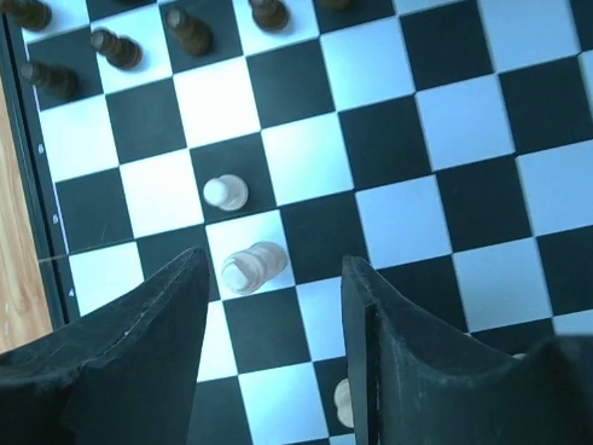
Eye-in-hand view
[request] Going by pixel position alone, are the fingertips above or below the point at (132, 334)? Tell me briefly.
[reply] In the camera image, the fingertips are above the point at (132, 334).
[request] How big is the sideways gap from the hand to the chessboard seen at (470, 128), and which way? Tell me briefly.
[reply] Around 8.3 centimetres to the right.
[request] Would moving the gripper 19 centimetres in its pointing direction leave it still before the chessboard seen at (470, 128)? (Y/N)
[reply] N
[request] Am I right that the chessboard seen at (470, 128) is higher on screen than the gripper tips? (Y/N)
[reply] Y.
